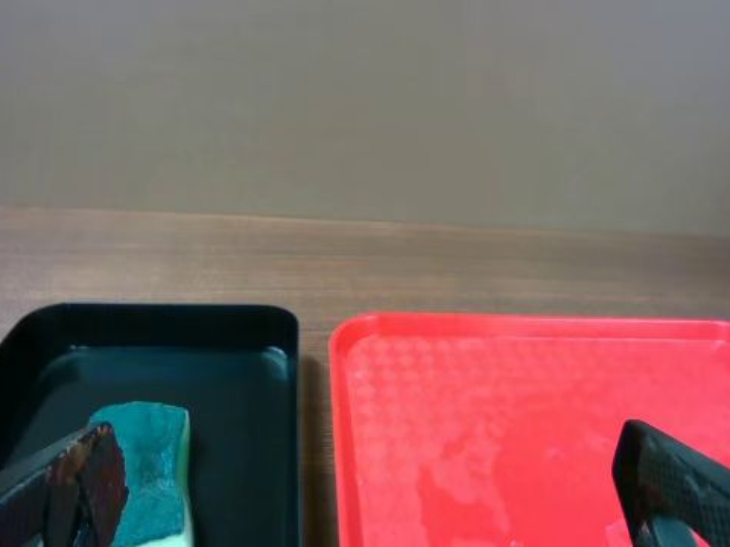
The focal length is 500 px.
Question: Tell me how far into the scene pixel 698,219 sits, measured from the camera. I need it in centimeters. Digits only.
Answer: 68.2

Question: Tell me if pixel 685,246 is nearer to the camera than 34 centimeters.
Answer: no

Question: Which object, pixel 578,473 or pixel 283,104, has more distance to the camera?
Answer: pixel 283,104

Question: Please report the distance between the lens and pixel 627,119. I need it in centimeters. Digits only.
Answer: 59.7

